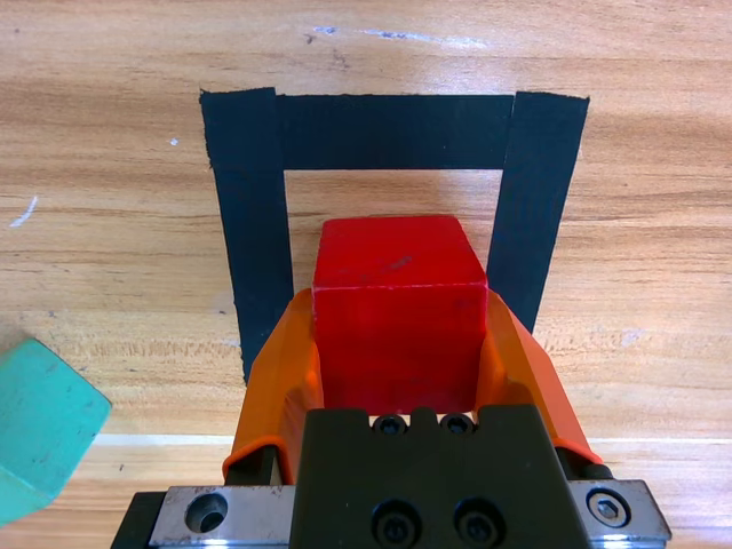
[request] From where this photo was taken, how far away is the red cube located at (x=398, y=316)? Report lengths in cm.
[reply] 10.9
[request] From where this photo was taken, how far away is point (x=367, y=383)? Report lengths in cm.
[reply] 11.9
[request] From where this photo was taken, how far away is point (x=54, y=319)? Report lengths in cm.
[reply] 15.3
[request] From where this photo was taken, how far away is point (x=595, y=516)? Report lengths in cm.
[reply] 7.3
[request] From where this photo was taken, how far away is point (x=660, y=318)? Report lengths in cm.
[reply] 15.3
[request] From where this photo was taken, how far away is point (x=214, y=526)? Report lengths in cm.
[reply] 8.0
